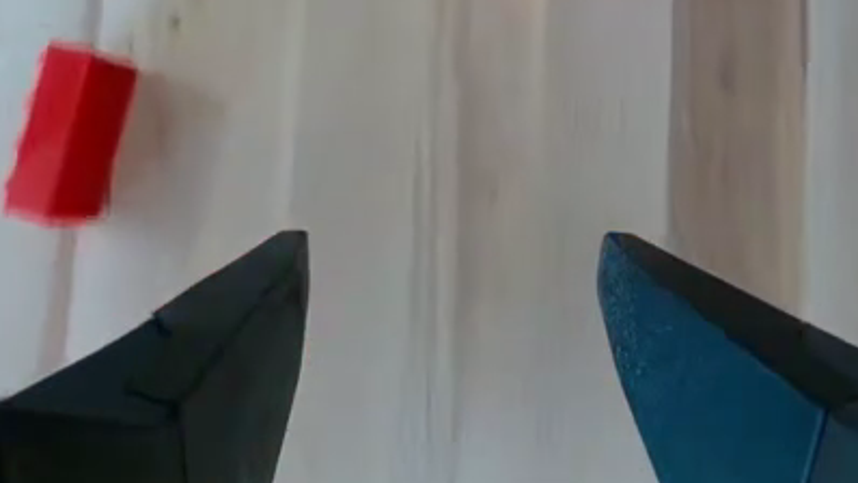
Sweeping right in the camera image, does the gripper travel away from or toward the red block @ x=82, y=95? Away from.
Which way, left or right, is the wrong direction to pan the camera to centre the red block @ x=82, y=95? Right.
